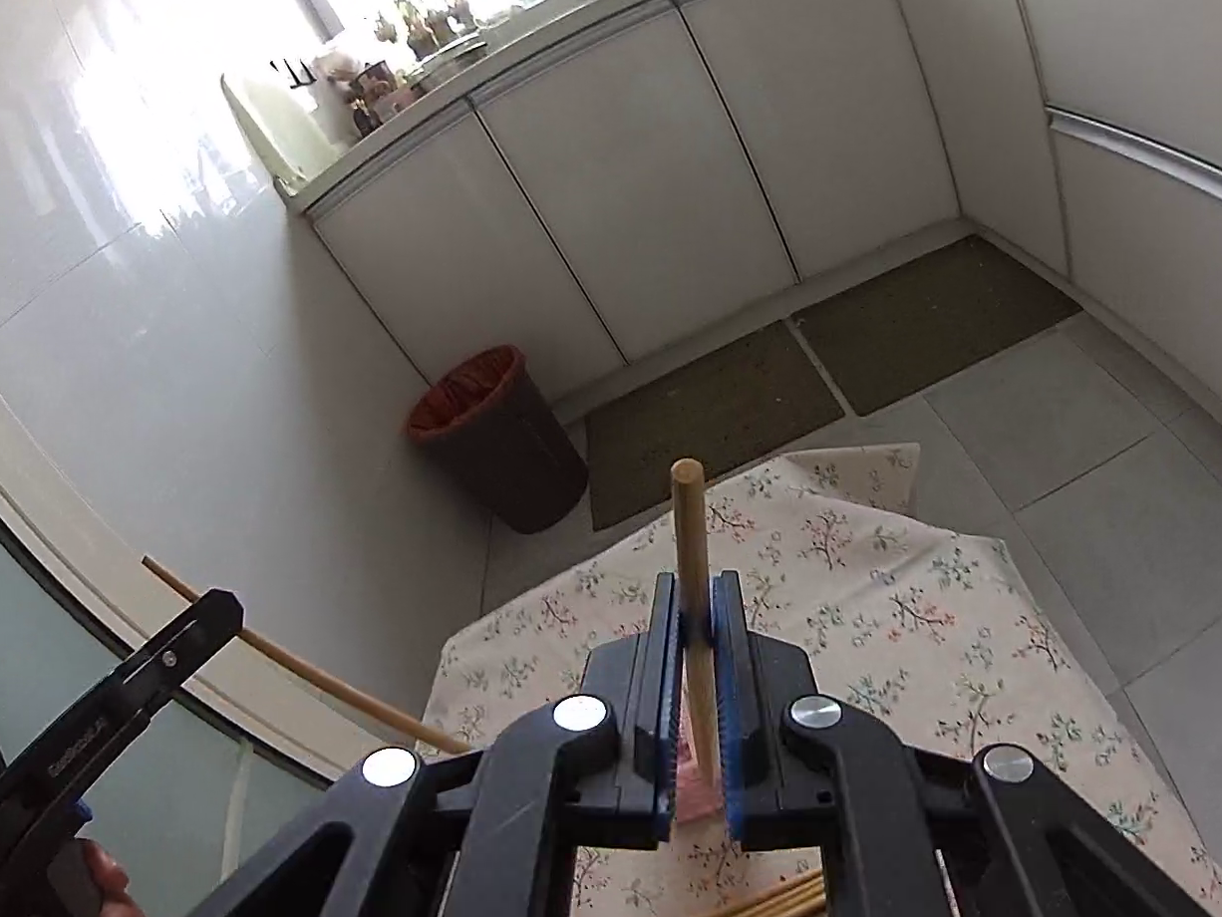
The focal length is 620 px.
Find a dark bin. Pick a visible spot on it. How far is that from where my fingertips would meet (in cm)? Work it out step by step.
Where the fingertips would meet: at (703, 613), depth ≈ 12.9 cm
Dark bin: at (484, 417), depth ≈ 99.4 cm
Forward = object depth - fingertip depth = 99.4 - 12.9 = 86.5 cm
Right of the fingertips ≈ -36.0 cm
Down from the fingertips ≈ -8.2 cm
Straight-line distance = √(forward² + right² + down²) = √(86.5² + (-36.0)² + (-8.2)²) = 94.1 cm
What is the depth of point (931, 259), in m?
1.28
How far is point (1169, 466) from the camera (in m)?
0.68
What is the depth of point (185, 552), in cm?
51.1
